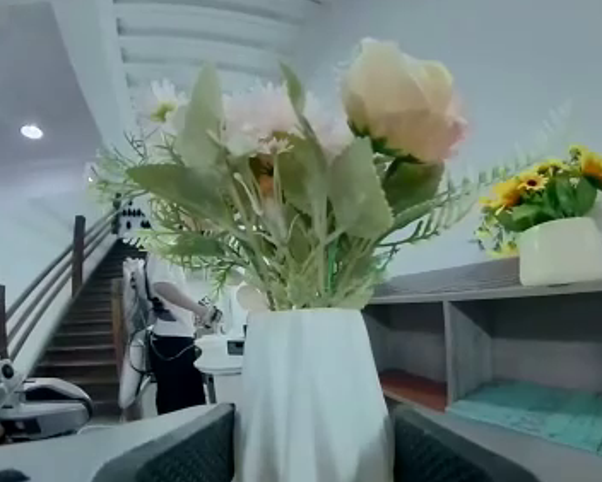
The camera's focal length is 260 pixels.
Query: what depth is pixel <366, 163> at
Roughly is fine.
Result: 3 in.
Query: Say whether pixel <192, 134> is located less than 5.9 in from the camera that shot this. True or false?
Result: True.
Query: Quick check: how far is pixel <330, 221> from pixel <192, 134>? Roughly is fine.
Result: 2 in.
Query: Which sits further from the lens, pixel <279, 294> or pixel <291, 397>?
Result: Pixel <279, 294>.
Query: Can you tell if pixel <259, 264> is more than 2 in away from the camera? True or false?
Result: True.
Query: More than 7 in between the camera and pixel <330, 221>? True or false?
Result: False.
